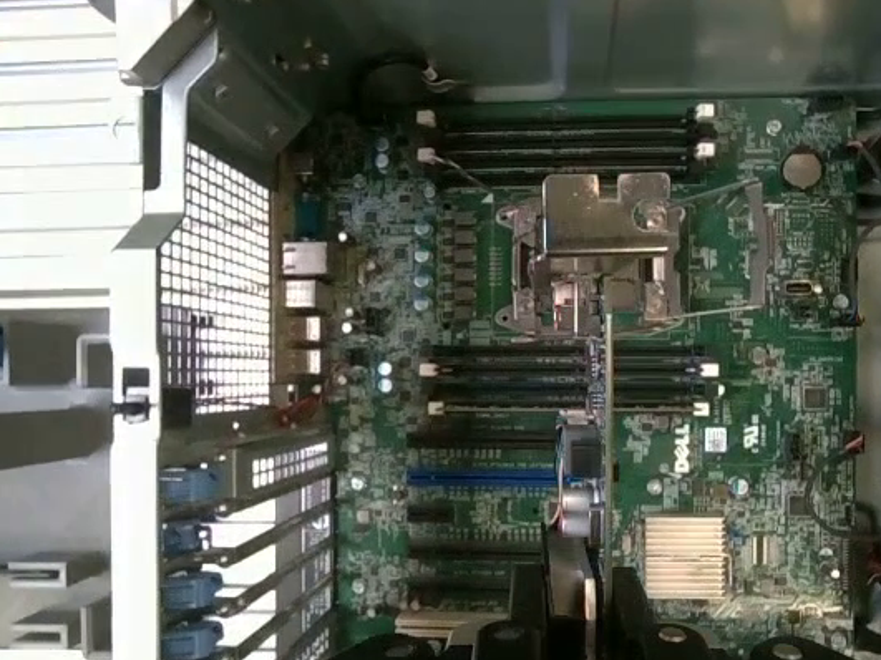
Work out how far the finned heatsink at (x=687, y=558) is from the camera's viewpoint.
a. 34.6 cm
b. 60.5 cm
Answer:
a. 34.6 cm
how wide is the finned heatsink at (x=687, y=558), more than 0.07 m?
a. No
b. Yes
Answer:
a. No
